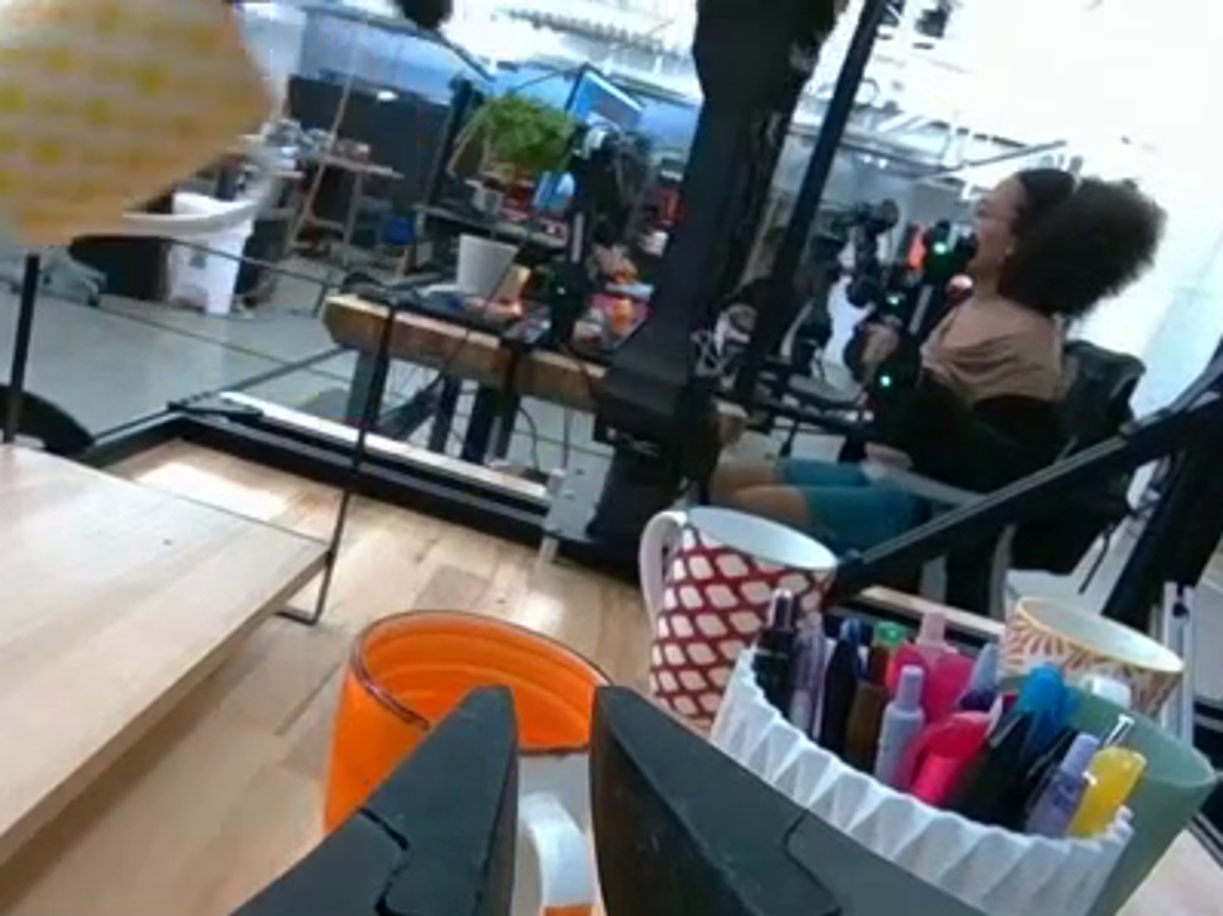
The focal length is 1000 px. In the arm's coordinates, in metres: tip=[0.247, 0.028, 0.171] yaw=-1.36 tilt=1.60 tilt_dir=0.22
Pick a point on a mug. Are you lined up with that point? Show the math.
Mug: pixel (721, 556)
Where the gripper would land if lowered vertically: below the picture
Error right in the picture ≈ 0.142 m
Error up in the picture ≈ 0.399 m
Picture right, in the arm's axes = (cos(yaw), sin(yaw)) = (cos(-1.36), sin(-1.36)) = (0.209, -0.978)
Picture up, in the arm's axes = (-sin(yaw), cos(yaw)) = (0.978, 0.209)
Move = error right * picture right + error up * picture up = 0.142 * (0.209, -0.978) + 0.399 * (0.978, 0.209) = (0.420, -0.055) m
New position = tip + move = (0.247, 0.028) + (0.420, -0.055) = (0.667, -0.027) m
Length of the move = sqrt(0.420^2 + (-0.055)^2) = 0.424 m
Lined up (within 0.02 m)? 0.424 >= 0.02, so no
